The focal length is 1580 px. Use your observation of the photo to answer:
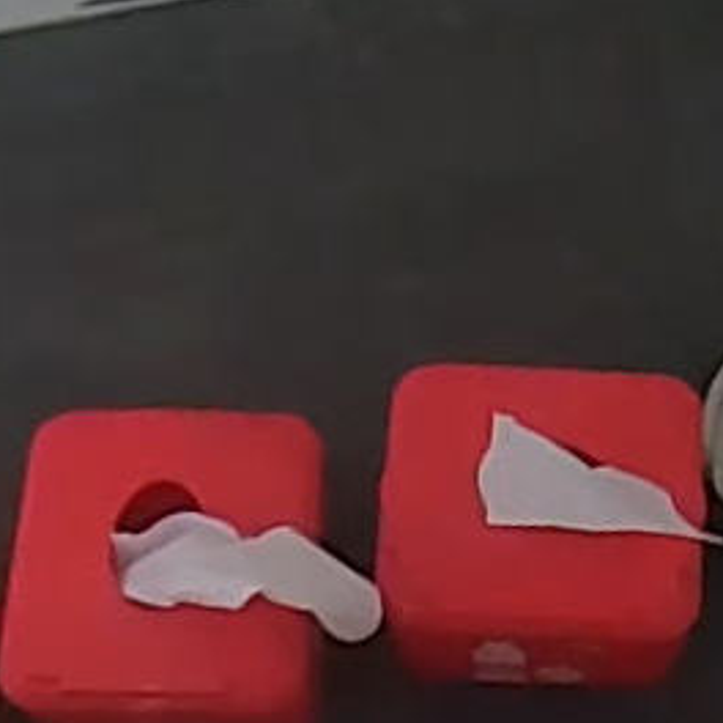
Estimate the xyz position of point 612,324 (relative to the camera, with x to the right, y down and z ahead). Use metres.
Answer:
(0.117, -0.018, 0.738)

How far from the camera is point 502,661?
639 mm

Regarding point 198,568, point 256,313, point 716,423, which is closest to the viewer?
point 198,568

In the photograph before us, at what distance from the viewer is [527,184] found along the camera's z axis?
0.792 m

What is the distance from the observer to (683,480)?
1.997 ft

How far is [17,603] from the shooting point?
620 mm

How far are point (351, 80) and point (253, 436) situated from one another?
0.260 metres

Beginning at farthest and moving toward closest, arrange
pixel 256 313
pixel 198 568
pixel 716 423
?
pixel 256 313 → pixel 716 423 → pixel 198 568

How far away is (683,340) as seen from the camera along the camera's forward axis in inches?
28.42

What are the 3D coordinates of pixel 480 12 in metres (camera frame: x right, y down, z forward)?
(0.064, -0.183, 0.856)

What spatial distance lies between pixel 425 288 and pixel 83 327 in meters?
0.161

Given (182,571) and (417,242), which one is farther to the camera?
(417,242)

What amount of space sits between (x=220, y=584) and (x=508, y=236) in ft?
0.903

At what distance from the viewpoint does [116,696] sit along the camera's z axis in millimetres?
598

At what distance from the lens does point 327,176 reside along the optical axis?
0.810 metres

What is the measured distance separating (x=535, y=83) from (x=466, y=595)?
0.326 m

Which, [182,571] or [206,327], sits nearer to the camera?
[182,571]

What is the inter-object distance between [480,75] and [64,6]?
0.718 ft

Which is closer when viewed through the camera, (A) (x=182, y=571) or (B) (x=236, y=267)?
(A) (x=182, y=571)

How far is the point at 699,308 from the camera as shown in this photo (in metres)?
0.730

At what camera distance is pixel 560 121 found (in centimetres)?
80.7

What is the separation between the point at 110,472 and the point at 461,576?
14.8cm

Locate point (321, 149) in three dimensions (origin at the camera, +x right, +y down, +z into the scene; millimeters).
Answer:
(-19, -106, 821)
